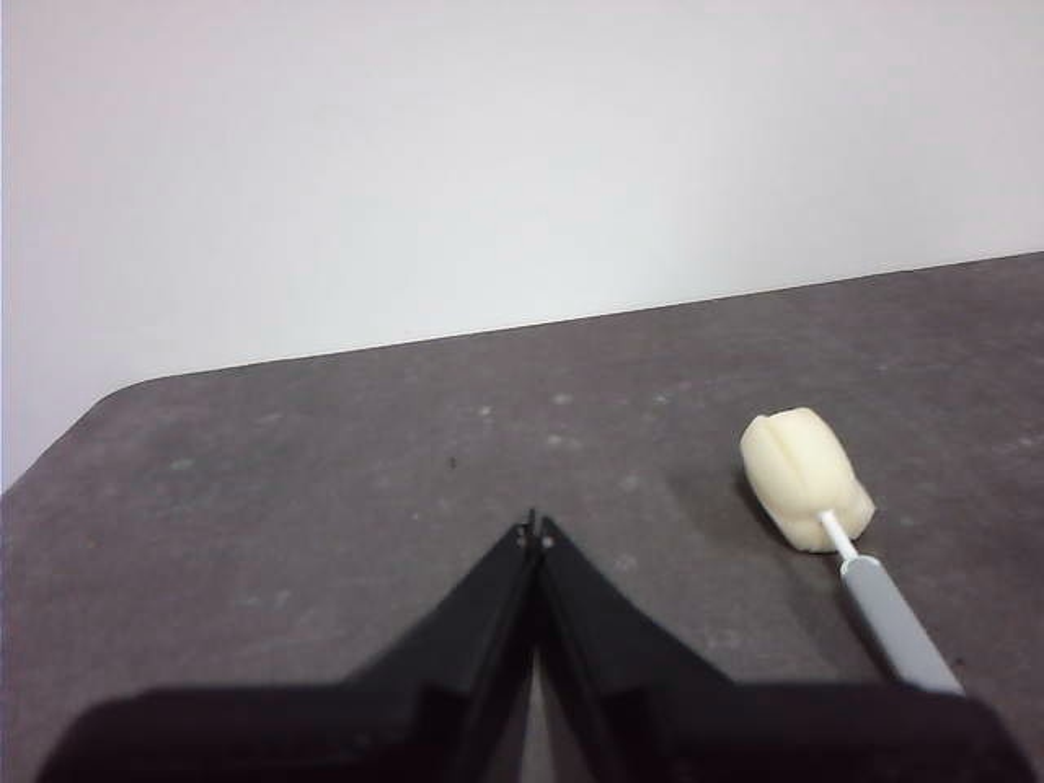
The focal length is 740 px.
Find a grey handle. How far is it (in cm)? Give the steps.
Position in the image: (893, 623)
Edges: (878, 643), (916, 619)
Apparent size = sqrt((916 - 878)^2 + (643 - 619)^2) = 45 px
Real size: about 1.9 cm
Depth = focal length * real size / apparent size = 740 * 1.9 / 45 = 31.2 cm
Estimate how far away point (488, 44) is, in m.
0.658
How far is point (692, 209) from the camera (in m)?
0.737
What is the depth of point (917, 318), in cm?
68.2
